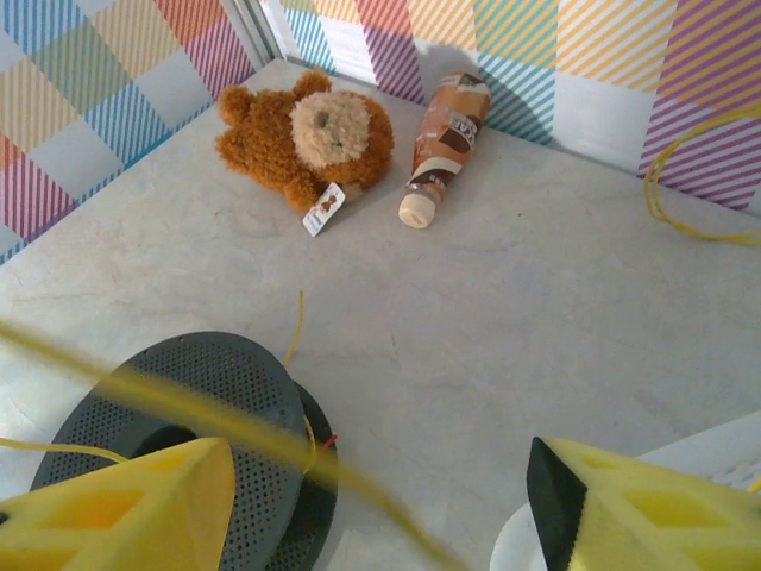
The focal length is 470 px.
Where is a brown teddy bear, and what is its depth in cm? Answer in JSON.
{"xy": [302, 139], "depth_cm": 45.3}
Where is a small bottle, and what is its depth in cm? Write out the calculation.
Pixel: (458, 110)
Edge pixels: (417, 141), (466, 160)
Size in pixels = sqrt((466 - 417)^2 + (160 - 141)^2) = 53 px
Real size: about 5.2 cm
Depth = focal length * real size / size in pixels = 470 * 5.2 / 53 = 46.1 cm
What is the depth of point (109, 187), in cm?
65.4
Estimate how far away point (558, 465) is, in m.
0.08
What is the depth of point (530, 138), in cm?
48.3
